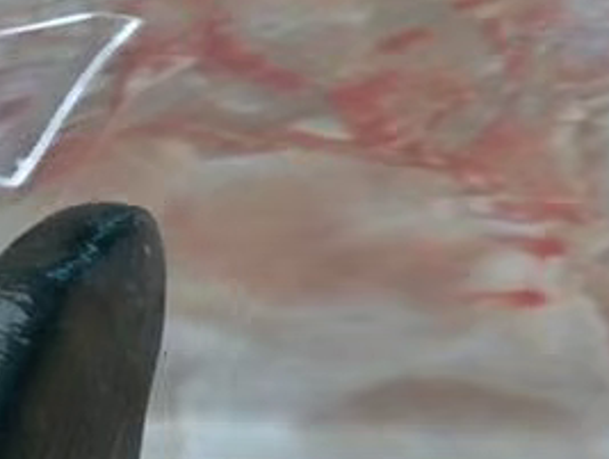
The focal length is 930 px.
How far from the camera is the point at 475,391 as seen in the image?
205 mm

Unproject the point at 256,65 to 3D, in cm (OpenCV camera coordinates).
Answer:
(-2.1, -7.1, 41.2)

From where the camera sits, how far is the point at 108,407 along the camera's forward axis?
0.081 metres

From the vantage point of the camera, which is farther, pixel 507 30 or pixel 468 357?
pixel 507 30

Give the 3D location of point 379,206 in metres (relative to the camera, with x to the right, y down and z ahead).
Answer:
(0.023, -0.007, 0.283)

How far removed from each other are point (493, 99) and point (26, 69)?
247mm

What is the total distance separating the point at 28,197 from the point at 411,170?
0.142 m

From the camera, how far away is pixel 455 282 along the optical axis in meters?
0.242

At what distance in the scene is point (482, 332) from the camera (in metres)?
0.222

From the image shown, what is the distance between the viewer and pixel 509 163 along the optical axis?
28.9 cm

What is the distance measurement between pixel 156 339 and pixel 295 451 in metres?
0.109

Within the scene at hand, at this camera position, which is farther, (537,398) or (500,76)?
(500,76)

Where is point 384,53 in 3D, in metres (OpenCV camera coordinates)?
(0.034, -0.073, 0.393)

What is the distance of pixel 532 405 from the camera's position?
0.197 meters

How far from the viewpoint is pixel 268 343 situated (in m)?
0.238

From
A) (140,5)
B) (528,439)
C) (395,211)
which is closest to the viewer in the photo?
(528,439)

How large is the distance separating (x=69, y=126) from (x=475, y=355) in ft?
0.779

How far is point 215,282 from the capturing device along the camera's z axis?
0.880ft

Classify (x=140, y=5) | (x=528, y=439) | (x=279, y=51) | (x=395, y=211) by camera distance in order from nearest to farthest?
(x=528, y=439), (x=395, y=211), (x=279, y=51), (x=140, y=5)

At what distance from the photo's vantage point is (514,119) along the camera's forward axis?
313 mm

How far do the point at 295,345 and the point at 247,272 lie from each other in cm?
4.0

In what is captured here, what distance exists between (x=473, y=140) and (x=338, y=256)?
0.073m

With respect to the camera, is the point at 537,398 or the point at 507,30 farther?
the point at 507,30
